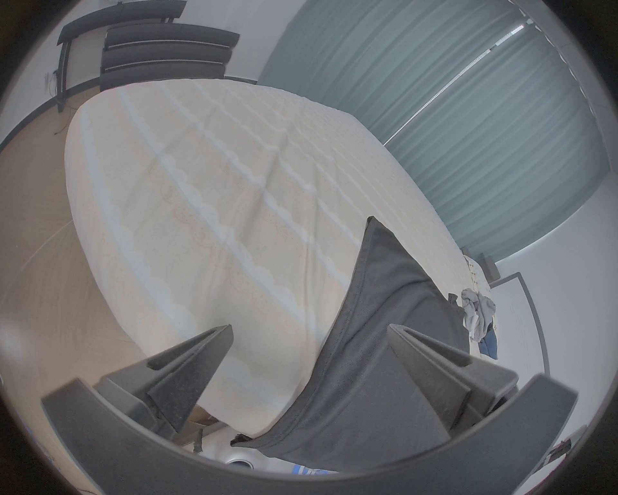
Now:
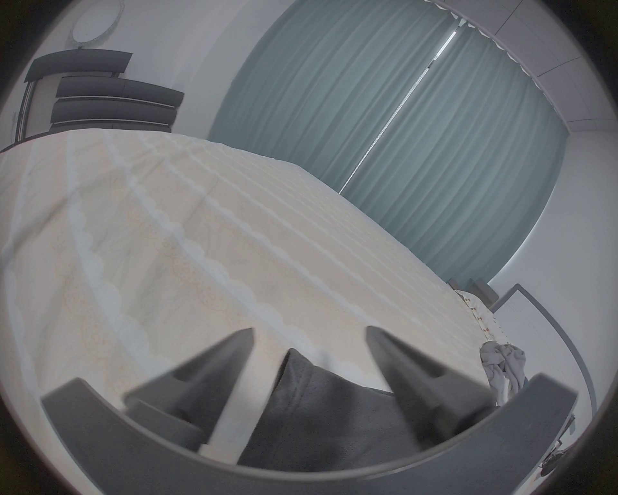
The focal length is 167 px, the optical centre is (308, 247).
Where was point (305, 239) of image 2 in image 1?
[371, 176]
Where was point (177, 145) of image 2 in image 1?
[290, 102]
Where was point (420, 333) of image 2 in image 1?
[420, 240]
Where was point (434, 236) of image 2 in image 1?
[459, 204]
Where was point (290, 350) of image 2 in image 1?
[373, 209]
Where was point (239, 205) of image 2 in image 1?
[342, 152]
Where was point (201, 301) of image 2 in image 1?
[349, 187]
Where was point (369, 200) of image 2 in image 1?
[409, 157]
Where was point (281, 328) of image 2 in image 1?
[369, 203]
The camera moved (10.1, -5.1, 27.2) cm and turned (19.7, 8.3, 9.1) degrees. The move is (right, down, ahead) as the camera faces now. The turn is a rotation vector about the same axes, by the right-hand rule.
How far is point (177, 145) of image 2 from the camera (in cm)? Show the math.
In image 1: (290, 102)
Lens distortion: too large to triangulate
Estimated depth ≈ 27.7 cm
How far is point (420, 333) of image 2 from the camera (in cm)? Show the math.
In image 1: (420, 240)
Lens distortion: too large to triangulate
Estimated depth ≈ 23.3 cm
